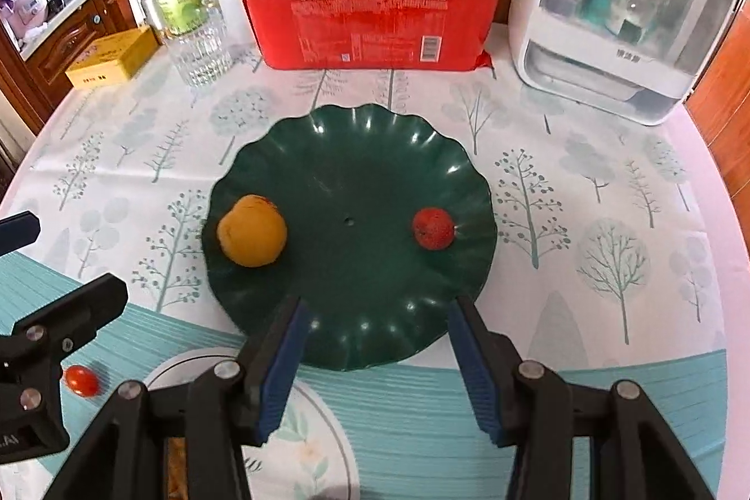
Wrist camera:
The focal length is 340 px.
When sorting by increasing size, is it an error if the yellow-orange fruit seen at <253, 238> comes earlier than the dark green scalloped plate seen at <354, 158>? No.
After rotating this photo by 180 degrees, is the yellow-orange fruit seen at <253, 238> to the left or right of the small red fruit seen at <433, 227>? Right.
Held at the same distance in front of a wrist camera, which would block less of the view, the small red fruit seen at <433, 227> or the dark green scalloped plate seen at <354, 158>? The small red fruit.
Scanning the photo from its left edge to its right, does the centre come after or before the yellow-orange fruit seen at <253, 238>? After.
